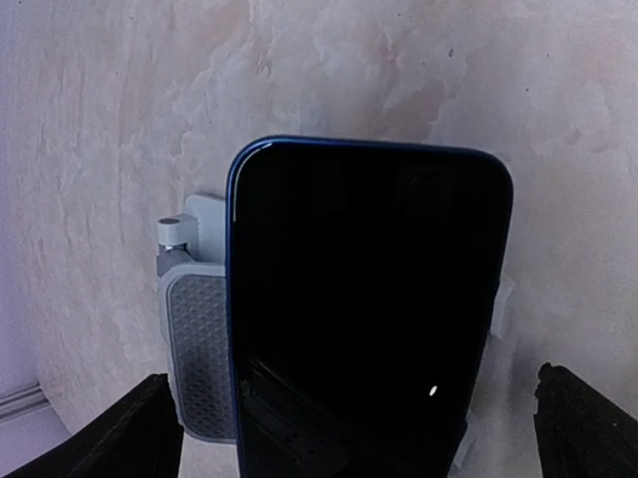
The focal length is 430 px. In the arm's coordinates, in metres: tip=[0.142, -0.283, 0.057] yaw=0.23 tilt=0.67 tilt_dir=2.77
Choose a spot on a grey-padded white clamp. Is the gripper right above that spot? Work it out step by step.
Grey-padded white clamp: at (199, 357)
Where the gripper would land: (380, 379)
Gap right in the picture: about -0.047 m
Gap up in the picture: about 0.002 m
Picture right, in the arm's axes = (cos(yaw), sin(yaw)) = (cos(0.23), sin(0.23)) = (0.974, 0.228)
Picture up, in the arm's axes = (-sin(yaw), cos(yaw)) = (-0.228, 0.974)
Move = gap right * picture right + gap up * picture up = -0.047 * (0.974, 0.228) + 0.002 * (-0.228, 0.974) = (-0.046, -0.009) m
Goal = tip + move = (0.142, -0.283) + (-0.046, -0.009) = (0.096, -0.292) m
Distance to move = sqrt((-0.046)^2 + (-0.009)^2) = 0.047 m
Lined up (within 0.02 m)? 0.047 >= 0.02, so no
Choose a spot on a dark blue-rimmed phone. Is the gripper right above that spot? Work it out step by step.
Dark blue-rimmed phone: at (368, 309)
Where the gripper would land: (380, 379)
Gap right in the picture: about -0.002 m
Gap up in the picture: about 0.020 m
Picture right, in the arm's axes = (cos(yaw), sin(yaw)) = (cos(0.23), sin(0.23)) = (0.974, 0.228)
Picture up, in the arm's axes = (-sin(yaw), cos(yaw)) = (-0.228, 0.974)
Move = gap right * picture right + gap up * picture up = -0.002 * (0.974, 0.228) + 0.020 * (-0.228, 0.974) = (-0.007, 0.019) m
Goal = tip + move = (0.142, -0.283) + (-0.007, 0.019) = (0.135, -0.264) m
Distance to move = sqrt((-0.007)^2 + 0.019^2) = 0.02025 m
Lined up (within 0.02 m)? 0.02025 >= 0.02, so no
